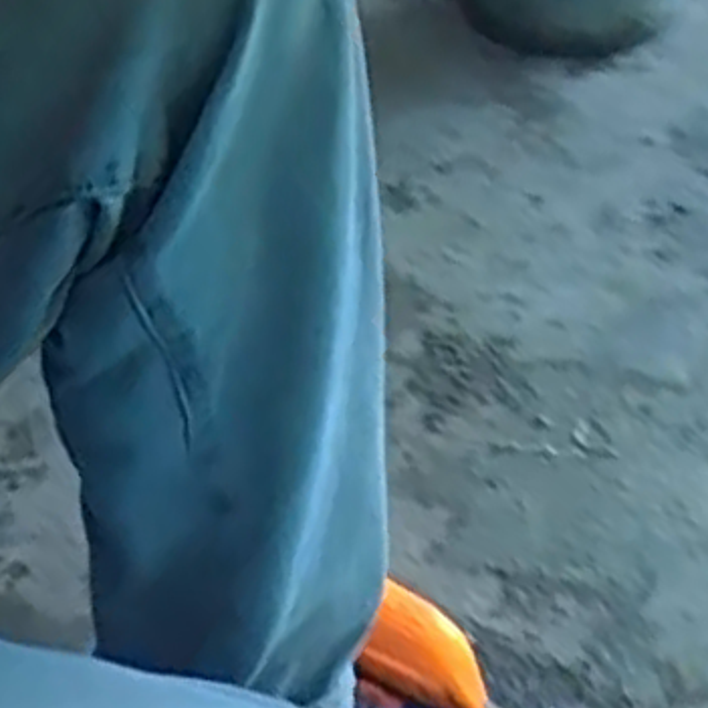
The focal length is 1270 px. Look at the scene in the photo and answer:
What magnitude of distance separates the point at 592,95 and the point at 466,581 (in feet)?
2.059

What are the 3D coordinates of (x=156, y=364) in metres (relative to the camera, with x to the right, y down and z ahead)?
(-0.074, 0.004, 0.483)

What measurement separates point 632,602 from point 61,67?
0.557m

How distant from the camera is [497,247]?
1127mm

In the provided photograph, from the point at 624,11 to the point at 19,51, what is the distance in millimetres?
1046

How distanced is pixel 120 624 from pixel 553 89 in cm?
88.4

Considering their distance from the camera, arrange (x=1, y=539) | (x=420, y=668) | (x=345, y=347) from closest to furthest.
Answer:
(x=345, y=347), (x=420, y=668), (x=1, y=539)

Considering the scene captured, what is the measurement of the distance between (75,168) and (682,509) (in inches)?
23.31

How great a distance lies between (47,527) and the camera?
36.75 inches

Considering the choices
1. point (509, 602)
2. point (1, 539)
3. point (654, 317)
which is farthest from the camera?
point (654, 317)

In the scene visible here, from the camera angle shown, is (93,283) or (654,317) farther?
(654,317)

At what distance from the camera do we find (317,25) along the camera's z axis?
1.470 feet

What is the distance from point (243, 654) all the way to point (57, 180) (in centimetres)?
24.8

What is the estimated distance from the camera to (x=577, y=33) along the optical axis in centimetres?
132.0

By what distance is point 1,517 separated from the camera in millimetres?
940

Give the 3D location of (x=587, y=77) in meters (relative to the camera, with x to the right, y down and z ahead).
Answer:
(0.242, -0.286, 1.287)

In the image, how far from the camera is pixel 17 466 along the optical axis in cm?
97.0

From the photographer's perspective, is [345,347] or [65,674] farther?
[345,347]

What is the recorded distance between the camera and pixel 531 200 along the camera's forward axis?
118.7 cm

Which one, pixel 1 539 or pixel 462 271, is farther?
pixel 462 271

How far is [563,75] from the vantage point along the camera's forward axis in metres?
1.301

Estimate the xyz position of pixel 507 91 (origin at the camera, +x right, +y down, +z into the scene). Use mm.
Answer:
(161, -276, 1314)

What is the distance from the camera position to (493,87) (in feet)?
4.332
